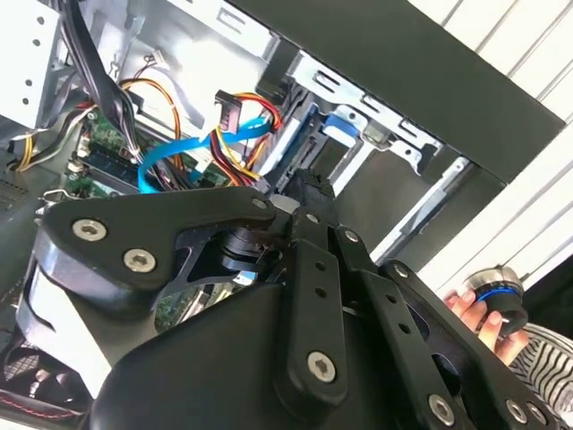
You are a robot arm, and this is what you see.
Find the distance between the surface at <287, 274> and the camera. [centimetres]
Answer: 8.8
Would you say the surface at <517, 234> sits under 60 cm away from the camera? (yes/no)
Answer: yes
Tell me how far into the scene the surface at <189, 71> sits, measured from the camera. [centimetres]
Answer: 31.4
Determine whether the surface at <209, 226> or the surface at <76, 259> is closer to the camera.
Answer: surface at <76, 259>
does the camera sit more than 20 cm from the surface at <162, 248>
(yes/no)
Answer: no
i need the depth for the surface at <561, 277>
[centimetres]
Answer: 65.5
